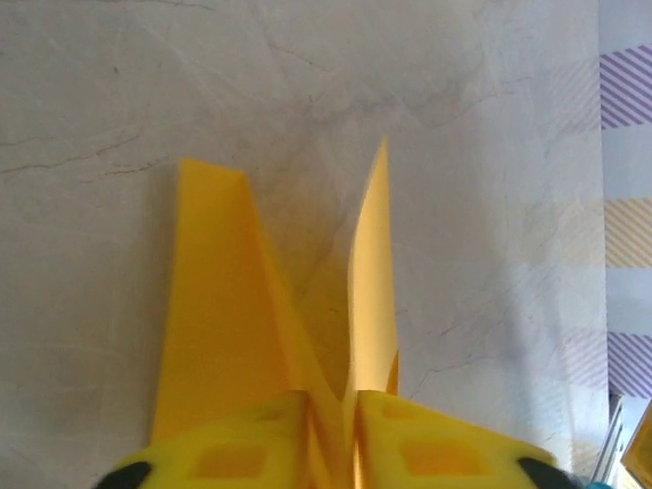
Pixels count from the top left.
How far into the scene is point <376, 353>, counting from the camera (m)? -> The depth is 0.171 m.
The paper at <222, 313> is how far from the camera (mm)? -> Somewhere near 119 mm.
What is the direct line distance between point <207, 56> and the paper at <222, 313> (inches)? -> It's about 2.6 in.
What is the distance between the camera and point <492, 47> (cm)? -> 25.4 cm from the camera.
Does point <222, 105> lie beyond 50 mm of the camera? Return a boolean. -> True
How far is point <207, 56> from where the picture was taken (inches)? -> 4.5 in, roughly.
